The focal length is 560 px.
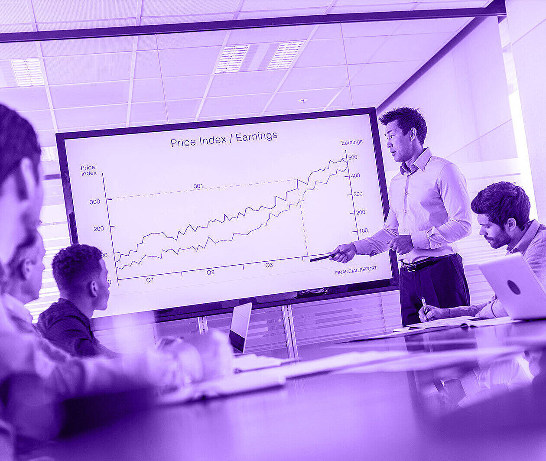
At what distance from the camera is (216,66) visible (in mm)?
4406

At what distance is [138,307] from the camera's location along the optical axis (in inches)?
127

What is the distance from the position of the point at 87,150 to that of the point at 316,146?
4.58 feet

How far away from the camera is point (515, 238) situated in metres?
2.32

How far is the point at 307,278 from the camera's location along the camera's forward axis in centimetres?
342

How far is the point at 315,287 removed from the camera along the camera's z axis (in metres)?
3.40

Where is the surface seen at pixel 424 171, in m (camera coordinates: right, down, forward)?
(0.86, -0.33, 3.16)

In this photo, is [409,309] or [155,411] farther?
[409,309]

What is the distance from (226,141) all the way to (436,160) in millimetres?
1254

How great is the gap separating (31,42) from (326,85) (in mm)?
2287

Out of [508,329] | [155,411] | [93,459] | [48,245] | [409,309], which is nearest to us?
[93,459]

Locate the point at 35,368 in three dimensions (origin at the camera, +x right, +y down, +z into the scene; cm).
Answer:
(-26, 15, 61)

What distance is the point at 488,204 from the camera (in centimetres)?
235

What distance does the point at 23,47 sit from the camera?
12.7ft

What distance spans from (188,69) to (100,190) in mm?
1503

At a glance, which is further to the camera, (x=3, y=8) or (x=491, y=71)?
(x=491, y=71)

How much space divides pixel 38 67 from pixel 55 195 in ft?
3.33

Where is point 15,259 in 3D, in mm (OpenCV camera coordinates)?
(-306, 34, 665)

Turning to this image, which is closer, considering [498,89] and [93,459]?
[93,459]

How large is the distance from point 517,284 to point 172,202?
2.14 m

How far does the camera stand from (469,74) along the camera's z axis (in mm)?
4555

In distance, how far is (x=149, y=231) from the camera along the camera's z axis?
329 centimetres

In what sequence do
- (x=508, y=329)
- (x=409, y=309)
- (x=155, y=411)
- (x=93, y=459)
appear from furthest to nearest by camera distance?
1. (x=409, y=309)
2. (x=508, y=329)
3. (x=155, y=411)
4. (x=93, y=459)
